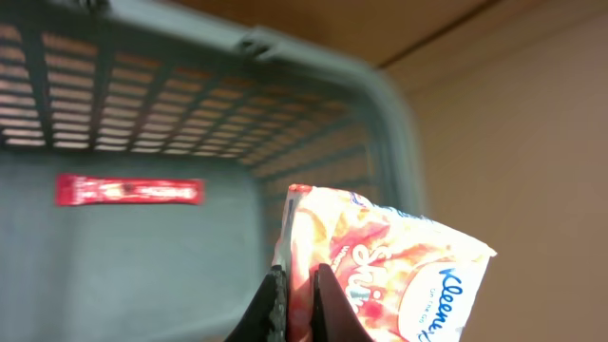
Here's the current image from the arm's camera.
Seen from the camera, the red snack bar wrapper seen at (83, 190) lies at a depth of 338 mm.
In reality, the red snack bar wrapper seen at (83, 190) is 30 mm wide.
